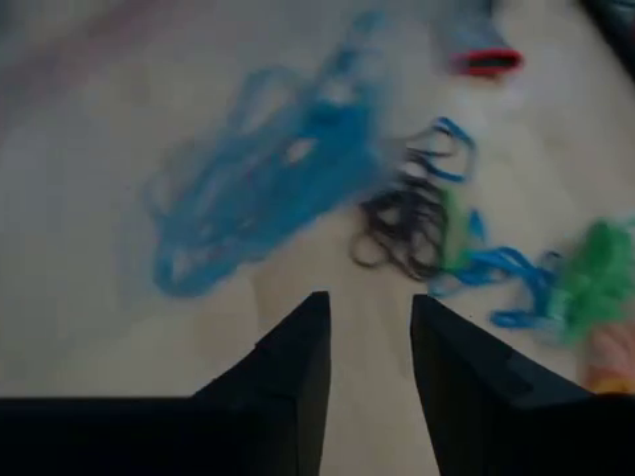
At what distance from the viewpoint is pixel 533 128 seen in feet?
1.399

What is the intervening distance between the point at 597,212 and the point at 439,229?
0.167 meters

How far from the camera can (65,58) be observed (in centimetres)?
36.2

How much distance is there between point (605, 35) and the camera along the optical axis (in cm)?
51.0

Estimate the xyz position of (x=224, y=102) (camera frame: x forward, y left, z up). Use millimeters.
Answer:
(373, 80, 117)

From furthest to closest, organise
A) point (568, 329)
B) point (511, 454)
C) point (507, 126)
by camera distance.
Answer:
point (507, 126) > point (568, 329) > point (511, 454)

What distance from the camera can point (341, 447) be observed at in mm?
280

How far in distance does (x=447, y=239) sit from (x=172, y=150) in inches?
9.25

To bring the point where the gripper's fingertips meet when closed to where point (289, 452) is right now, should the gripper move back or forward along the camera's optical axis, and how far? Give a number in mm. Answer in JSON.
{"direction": "back", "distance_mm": 52}

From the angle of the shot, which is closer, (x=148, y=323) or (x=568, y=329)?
(x=148, y=323)

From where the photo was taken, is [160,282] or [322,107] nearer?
[160,282]

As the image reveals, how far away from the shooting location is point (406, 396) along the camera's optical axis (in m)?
0.300

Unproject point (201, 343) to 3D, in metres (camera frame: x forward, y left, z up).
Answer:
(0.291, 0.078, -0.071)

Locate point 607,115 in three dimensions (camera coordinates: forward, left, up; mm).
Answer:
(455, -313, 132)

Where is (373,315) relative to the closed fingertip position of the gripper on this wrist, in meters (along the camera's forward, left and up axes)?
(0.211, -0.029, -0.038)

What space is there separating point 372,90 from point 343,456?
12.31 inches

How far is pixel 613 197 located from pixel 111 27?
0.492m

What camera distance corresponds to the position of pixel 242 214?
0.333 meters

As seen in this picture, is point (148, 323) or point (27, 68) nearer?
point (148, 323)

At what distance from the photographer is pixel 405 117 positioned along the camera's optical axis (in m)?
0.402

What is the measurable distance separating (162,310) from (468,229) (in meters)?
0.251

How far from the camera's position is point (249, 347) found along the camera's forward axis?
29.5 centimetres

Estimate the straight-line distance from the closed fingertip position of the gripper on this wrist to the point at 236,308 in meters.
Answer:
0.209

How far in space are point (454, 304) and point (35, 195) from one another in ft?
1.058

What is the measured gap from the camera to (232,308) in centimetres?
30.3

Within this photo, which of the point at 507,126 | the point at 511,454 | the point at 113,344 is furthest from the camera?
the point at 507,126

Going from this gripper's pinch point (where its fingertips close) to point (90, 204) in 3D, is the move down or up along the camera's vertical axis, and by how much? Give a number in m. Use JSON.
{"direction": "up", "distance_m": 0.044}
